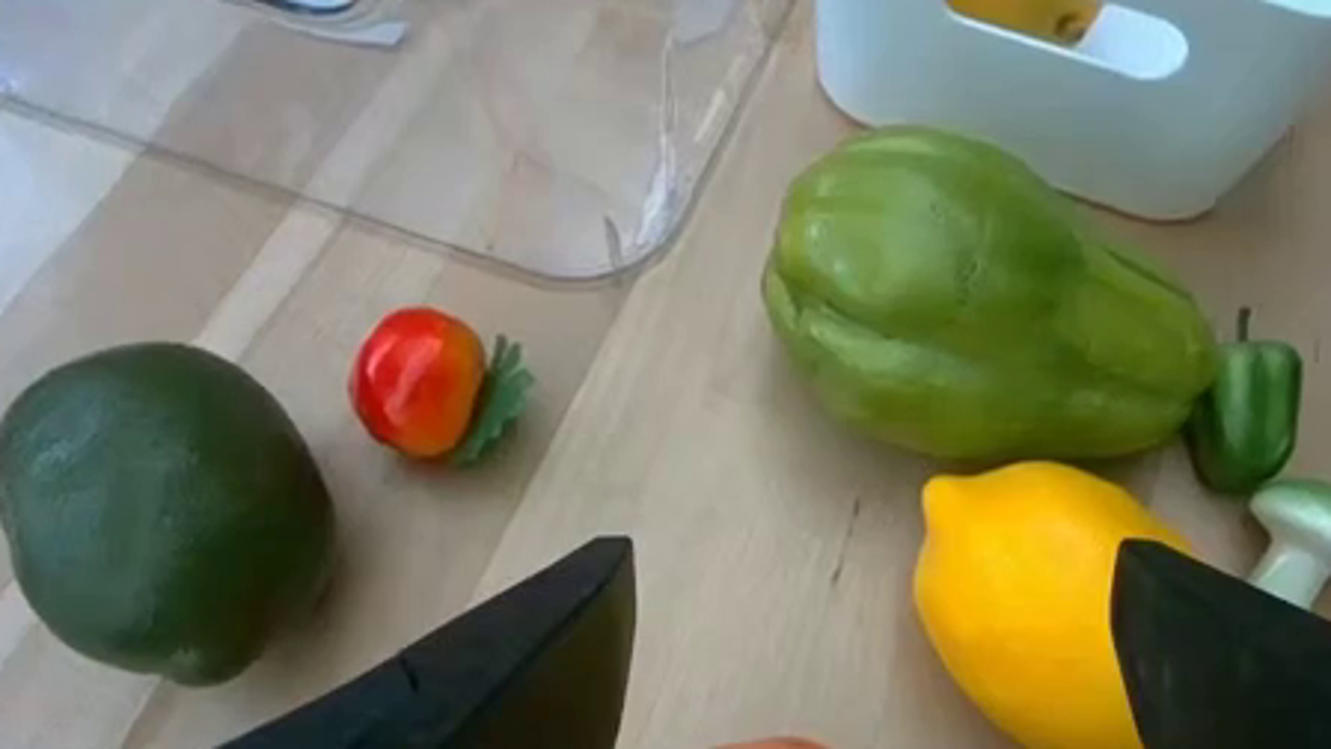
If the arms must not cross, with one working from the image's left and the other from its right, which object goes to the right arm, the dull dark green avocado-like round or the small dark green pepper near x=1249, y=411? the small dark green pepper
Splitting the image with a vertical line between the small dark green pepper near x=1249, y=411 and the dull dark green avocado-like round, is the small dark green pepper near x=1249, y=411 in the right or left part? right
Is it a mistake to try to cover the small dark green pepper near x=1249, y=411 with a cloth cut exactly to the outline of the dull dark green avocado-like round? no
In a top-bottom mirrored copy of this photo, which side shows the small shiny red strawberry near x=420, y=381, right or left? left
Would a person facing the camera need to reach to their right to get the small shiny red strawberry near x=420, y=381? yes
